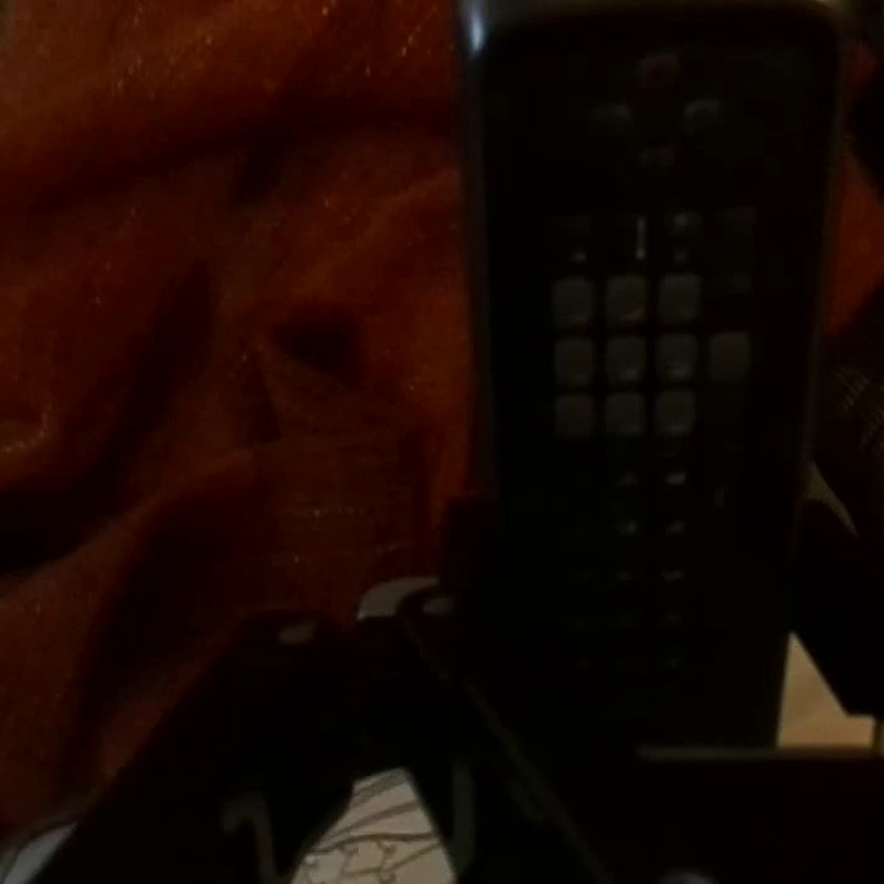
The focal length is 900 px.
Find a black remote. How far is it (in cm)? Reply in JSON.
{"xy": [651, 106], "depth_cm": 11.1}
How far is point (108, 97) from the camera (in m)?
0.29
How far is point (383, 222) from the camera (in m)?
0.32
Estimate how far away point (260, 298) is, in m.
0.32
